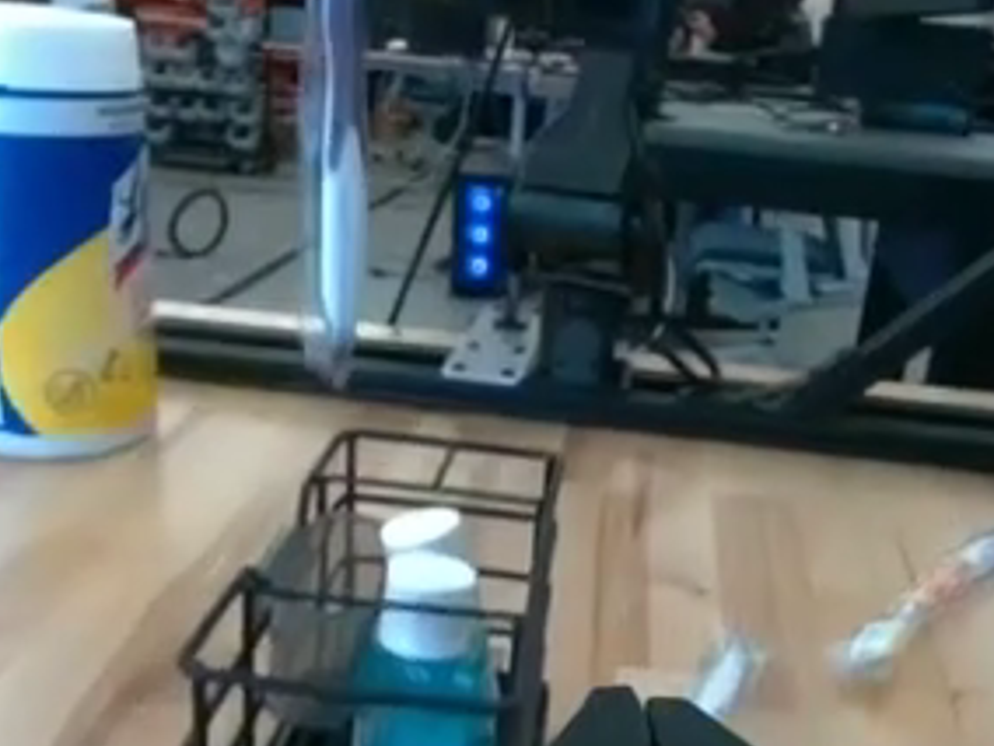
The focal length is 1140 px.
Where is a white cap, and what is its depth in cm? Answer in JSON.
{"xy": [432, 579], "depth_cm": 28.6}
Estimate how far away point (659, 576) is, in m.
0.533
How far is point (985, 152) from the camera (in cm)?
101.4
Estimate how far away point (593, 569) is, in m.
0.532
